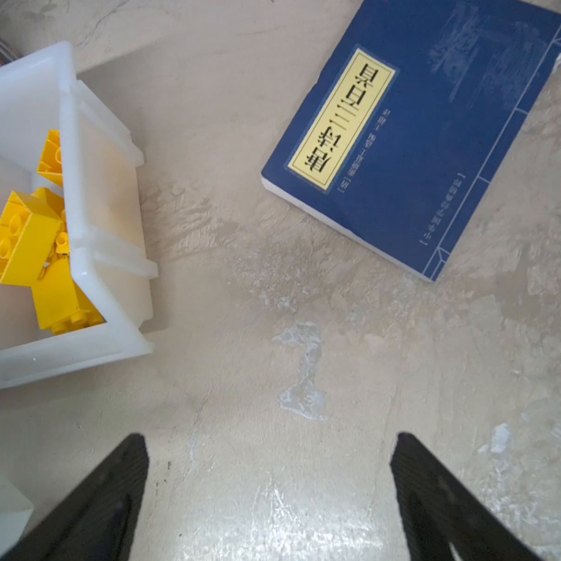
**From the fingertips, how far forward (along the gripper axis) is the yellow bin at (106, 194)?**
about 139 mm

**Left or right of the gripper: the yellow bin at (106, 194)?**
left

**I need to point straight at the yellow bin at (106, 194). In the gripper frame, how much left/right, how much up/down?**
101 mm to the left, 41 mm up

